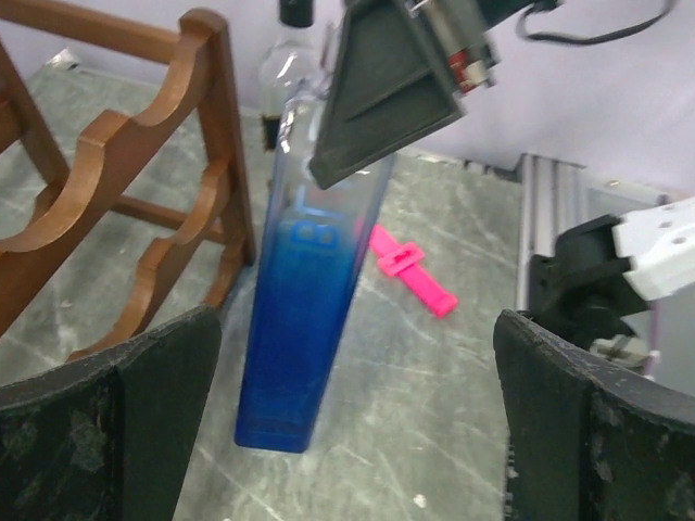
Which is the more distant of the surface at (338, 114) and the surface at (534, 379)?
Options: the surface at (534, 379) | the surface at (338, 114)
the surface at (338, 114)
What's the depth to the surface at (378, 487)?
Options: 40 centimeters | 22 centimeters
40 centimeters
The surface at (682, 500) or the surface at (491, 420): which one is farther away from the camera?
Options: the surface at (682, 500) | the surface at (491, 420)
the surface at (491, 420)
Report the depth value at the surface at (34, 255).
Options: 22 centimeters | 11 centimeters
22 centimeters
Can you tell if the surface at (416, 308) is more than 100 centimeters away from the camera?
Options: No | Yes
No
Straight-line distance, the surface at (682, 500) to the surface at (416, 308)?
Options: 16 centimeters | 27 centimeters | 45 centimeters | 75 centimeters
45 centimeters
